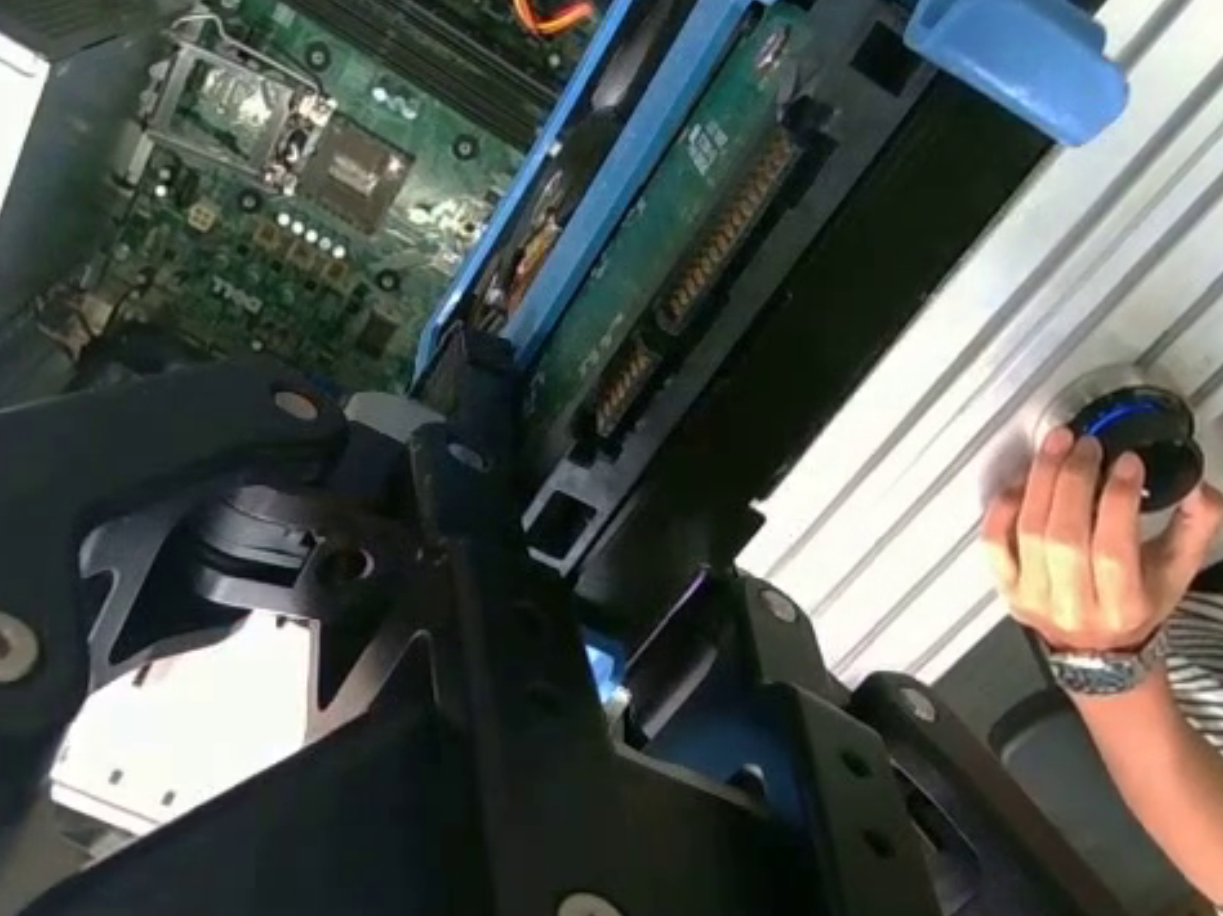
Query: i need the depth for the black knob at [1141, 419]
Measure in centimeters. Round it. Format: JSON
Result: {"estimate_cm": 50}
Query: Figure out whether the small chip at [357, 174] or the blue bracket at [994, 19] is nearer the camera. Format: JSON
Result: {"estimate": "blue bracket"}
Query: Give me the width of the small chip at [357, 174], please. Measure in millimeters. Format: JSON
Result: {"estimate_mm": 43}
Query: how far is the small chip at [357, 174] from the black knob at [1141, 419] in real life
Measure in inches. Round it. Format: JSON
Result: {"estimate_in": 16}
